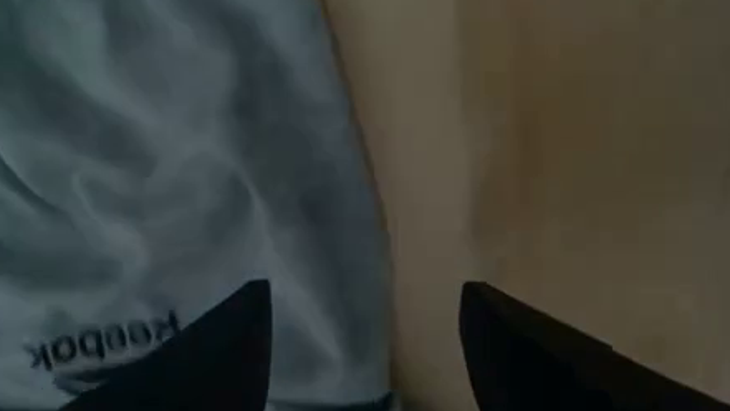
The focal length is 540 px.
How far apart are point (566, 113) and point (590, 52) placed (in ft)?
0.037

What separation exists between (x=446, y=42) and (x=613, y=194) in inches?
1.74

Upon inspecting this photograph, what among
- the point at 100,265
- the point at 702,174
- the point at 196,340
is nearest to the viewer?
the point at 196,340

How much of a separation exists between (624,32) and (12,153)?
0.123m

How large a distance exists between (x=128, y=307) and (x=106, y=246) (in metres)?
0.016

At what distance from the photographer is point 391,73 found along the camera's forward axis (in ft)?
0.336

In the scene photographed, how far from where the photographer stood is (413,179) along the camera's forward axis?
0.114 meters

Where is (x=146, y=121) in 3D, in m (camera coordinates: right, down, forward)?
(-0.046, -0.017, 0.109)

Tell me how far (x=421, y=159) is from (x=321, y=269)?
0.033 m

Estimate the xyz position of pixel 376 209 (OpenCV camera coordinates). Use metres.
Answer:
(0.002, 0.001, 0.118)

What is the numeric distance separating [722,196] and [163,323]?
0.400ft

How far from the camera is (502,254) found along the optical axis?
119 mm

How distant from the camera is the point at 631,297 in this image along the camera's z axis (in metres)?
0.119

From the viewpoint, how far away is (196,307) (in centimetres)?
12.7

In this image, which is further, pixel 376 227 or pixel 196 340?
pixel 376 227

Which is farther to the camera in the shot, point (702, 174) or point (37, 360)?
point (37, 360)

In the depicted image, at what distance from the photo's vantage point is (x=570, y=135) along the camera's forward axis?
0.103m

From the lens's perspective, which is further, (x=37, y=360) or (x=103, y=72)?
(x=37, y=360)

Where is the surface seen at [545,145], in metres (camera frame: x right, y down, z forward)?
(0.034, -0.011, 0.105)

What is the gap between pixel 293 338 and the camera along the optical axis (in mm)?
126

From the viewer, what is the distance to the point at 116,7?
0.328 ft

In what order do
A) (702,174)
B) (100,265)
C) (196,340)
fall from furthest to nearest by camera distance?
(100,265)
(702,174)
(196,340)

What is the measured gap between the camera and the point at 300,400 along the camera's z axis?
132 mm
